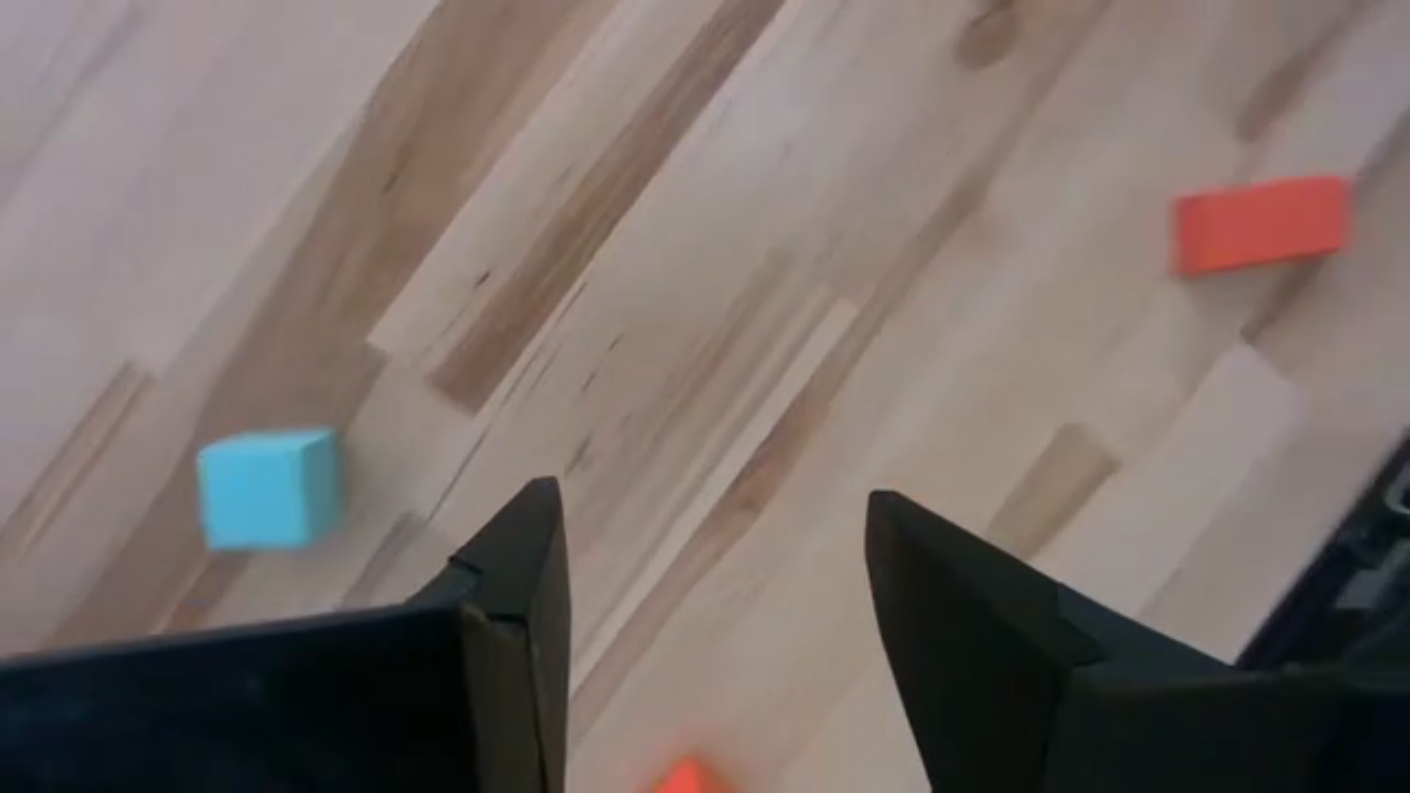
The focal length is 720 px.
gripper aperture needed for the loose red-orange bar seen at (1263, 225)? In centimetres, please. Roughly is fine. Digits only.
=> 3
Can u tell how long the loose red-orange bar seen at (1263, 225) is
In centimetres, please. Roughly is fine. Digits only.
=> 6
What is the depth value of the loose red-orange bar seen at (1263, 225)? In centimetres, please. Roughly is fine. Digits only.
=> 26
